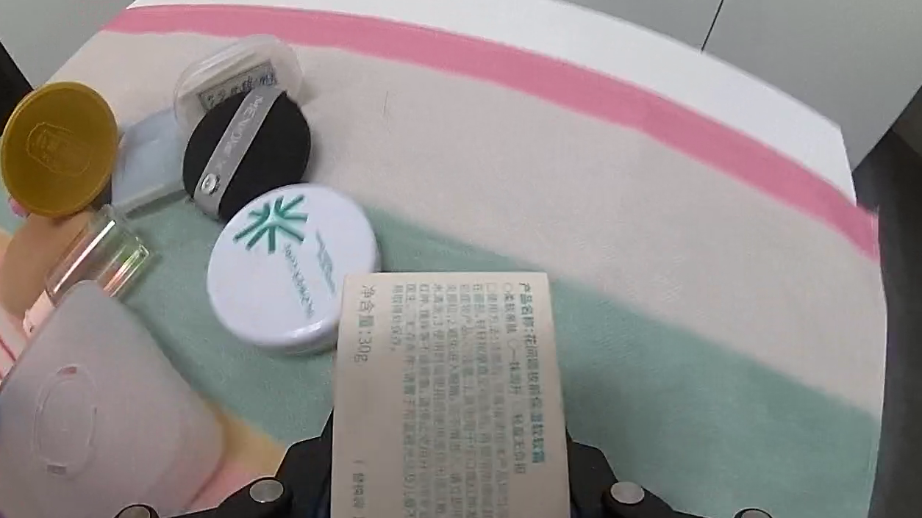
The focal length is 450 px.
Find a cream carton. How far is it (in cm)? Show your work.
Position in the image: (450, 408)
Opposite edges: (334, 406), (563, 405)
Size in the image = sqrt((563 - 334)^2 + (406 - 405)^2) = 229 px
Actual size: about 4.2 cm
Depth = focal length * actual size / size in the image = 450 * 4.2 / 229 = 8.3 cm
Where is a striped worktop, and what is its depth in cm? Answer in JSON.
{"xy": [659, 239], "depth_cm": 14.8}
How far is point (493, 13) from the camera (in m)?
0.21
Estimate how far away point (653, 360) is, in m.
0.13
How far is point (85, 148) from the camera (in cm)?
13.7
